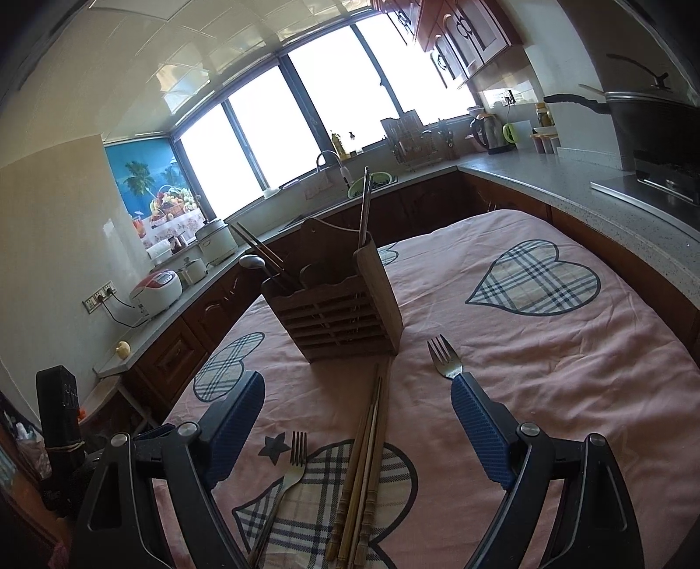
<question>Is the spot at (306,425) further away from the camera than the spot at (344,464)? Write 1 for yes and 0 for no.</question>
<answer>1</answer>
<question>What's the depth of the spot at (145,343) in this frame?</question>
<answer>0.884 m</answer>
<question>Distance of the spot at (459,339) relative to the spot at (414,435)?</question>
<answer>0.134 m</answer>
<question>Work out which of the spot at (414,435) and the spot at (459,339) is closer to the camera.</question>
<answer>the spot at (414,435)</answer>
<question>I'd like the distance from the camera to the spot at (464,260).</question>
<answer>0.456 m</answer>
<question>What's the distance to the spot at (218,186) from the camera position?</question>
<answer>2.234 m</answer>
